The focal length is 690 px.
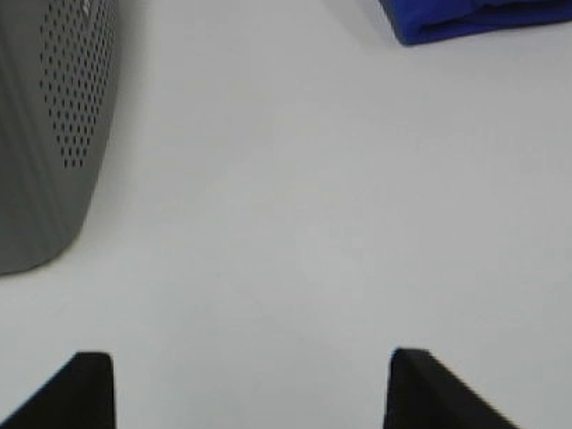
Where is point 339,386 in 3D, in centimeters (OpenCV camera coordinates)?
(3.0, 9.7, 39.1)

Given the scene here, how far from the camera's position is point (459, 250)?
45.2cm

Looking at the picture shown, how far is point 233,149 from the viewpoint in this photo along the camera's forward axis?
19.96 inches

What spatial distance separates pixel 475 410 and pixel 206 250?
0.36m

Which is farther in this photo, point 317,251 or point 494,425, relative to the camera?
point 317,251

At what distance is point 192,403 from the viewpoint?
0.38m

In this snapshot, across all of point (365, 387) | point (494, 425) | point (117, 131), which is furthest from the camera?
point (117, 131)

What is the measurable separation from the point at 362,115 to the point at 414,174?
2.67 inches

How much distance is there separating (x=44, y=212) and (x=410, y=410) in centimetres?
33.9

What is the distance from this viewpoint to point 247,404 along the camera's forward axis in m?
0.38

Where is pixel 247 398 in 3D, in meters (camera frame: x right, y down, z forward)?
(-0.022, 0.103, 0.385)

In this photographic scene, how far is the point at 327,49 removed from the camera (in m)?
0.58

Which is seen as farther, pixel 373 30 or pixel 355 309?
pixel 373 30

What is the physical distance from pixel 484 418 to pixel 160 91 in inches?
19.12

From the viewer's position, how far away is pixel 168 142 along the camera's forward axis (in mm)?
512

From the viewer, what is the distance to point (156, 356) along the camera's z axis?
400mm

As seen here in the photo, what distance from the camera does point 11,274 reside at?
17.13 inches

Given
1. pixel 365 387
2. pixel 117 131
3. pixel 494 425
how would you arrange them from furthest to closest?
pixel 117 131 → pixel 365 387 → pixel 494 425

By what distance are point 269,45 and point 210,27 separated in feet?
0.19

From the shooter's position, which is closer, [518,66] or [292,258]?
[292,258]

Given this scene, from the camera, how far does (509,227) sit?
46.4cm

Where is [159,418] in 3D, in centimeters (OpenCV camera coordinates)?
(-7.0, 11.2, 37.7)

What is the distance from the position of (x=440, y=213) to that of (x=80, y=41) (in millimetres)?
260
